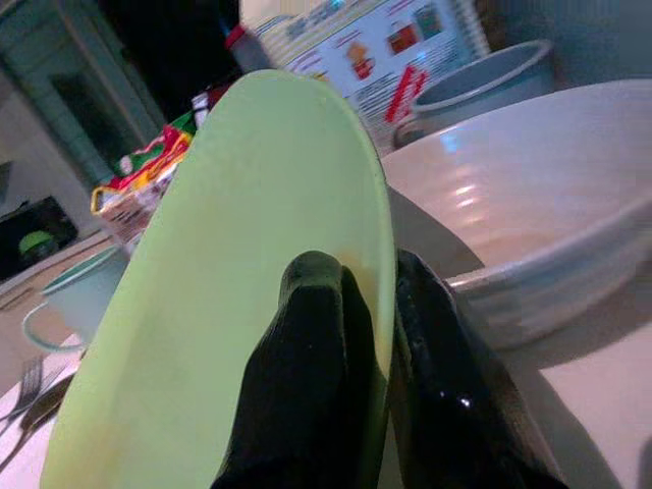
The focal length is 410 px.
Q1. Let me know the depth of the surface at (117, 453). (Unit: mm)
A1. 201 millimeters from the camera.

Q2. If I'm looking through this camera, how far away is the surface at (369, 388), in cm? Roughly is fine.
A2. Roughly 7 centimeters.

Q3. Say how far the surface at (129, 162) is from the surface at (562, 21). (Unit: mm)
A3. ~554 millimeters

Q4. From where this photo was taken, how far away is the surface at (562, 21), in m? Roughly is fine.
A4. About 0.23 meters from the camera.

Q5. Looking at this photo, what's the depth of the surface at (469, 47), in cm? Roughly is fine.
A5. Somewhere near 28 centimeters.

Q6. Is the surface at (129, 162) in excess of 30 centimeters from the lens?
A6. yep

